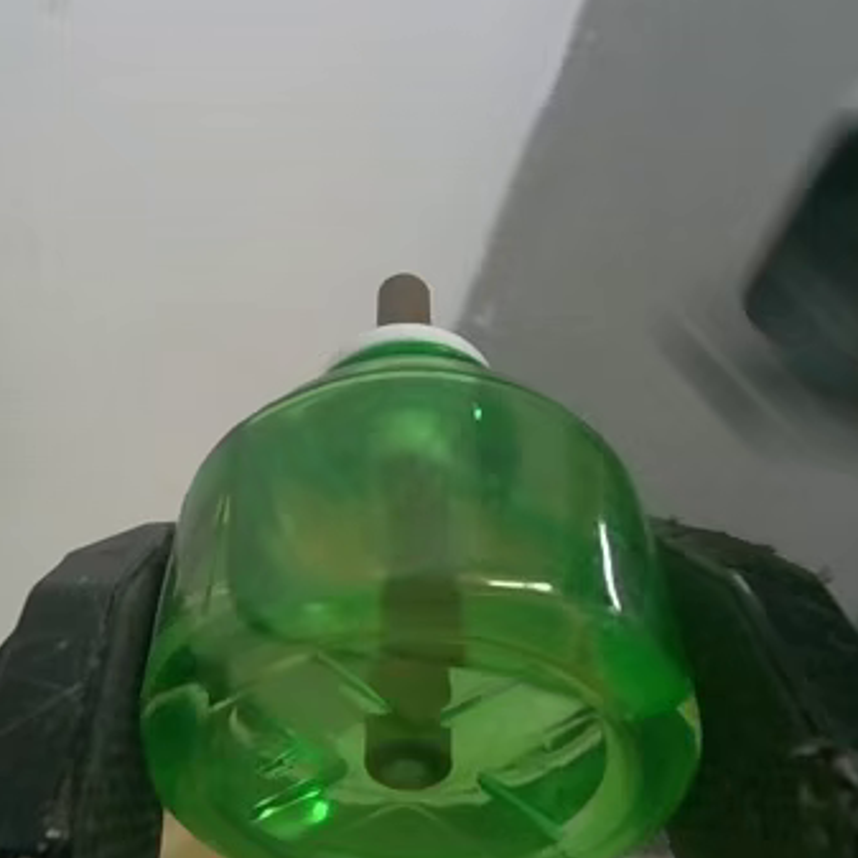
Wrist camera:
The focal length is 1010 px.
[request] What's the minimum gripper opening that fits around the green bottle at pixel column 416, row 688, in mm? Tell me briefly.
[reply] Probably around 48 millimeters.
